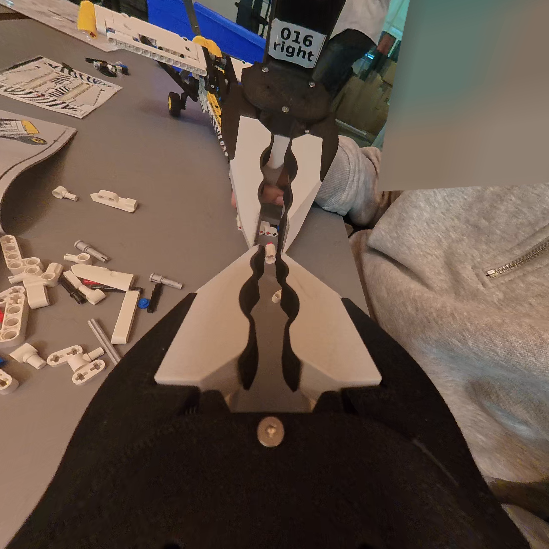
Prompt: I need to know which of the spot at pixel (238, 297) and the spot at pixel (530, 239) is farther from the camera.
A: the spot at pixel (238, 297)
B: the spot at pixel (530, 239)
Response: B: the spot at pixel (530, 239)

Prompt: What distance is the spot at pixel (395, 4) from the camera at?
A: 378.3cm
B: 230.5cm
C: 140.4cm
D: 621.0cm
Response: A: 378.3cm

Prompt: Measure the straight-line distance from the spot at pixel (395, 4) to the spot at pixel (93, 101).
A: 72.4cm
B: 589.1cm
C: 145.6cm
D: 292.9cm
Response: B: 589.1cm

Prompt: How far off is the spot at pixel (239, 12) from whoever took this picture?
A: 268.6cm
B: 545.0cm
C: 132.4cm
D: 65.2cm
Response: C: 132.4cm

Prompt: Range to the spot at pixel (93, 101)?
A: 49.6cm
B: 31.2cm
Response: B: 31.2cm

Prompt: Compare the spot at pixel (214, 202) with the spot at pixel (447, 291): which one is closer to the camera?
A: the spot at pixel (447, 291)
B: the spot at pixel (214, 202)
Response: A: the spot at pixel (447, 291)

